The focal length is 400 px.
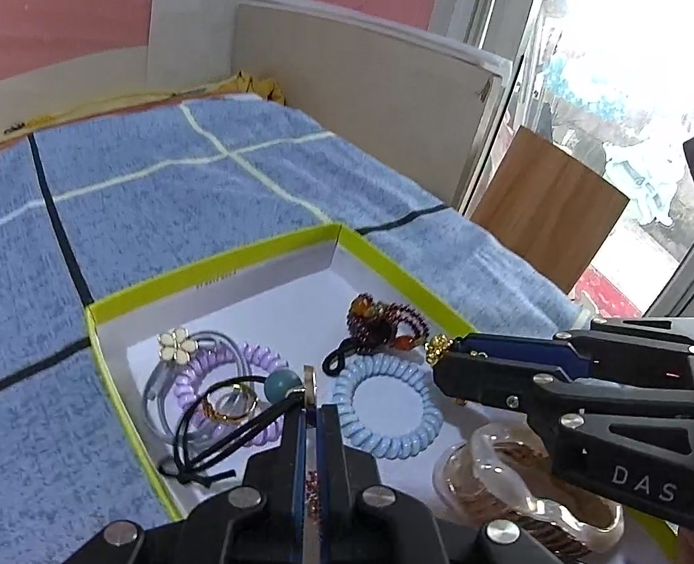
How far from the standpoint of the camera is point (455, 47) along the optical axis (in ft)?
2.239

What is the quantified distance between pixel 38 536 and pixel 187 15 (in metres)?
1.402

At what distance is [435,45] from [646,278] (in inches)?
33.83

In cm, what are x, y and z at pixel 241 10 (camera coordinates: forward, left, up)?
(109.3, 32.7, 93.0)

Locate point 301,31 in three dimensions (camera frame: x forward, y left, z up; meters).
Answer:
(0.951, 0.109, 0.699)

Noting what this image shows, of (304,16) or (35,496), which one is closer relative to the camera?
(35,496)

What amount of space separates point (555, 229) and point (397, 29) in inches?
21.59

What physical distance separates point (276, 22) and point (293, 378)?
121.0 cm

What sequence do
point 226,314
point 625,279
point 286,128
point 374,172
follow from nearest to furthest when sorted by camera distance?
point 226,314, point 374,172, point 286,128, point 625,279

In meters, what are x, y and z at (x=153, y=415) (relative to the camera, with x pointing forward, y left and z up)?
(0.145, 0.079, -0.054)

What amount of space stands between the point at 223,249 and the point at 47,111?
3.872ft

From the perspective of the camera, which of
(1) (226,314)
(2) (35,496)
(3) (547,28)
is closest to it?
(2) (35,496)

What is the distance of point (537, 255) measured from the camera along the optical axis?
2.638 feet

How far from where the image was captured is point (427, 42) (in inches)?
28.15

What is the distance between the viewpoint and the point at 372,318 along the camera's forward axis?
190 mm

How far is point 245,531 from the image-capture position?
0.214 feet

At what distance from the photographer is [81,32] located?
2.703 feet

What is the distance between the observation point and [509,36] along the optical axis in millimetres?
719

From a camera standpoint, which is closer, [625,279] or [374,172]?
[374,172]

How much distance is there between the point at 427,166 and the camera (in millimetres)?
825

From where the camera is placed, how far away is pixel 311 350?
193mm

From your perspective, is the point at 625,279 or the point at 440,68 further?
the point at 625,279

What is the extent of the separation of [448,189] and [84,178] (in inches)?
27.27
